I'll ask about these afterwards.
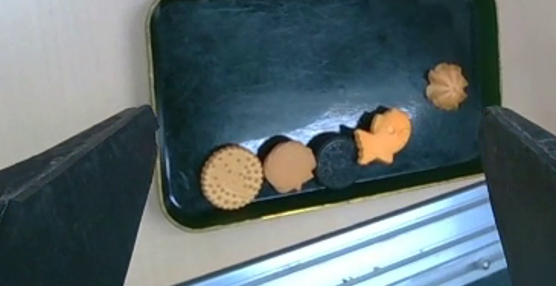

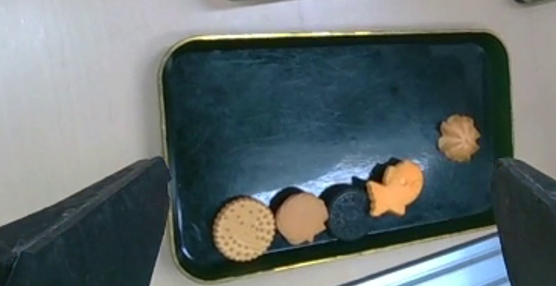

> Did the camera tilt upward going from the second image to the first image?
no
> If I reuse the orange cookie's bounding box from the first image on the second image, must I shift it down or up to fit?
down
